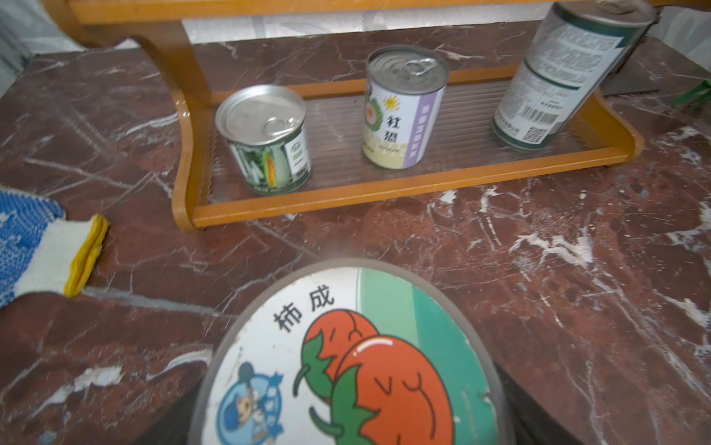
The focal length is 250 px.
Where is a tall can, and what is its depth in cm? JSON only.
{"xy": [586, 34], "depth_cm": 20.3}
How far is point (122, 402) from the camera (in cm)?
17.6
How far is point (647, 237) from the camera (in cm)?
25.9
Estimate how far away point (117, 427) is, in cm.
16.9
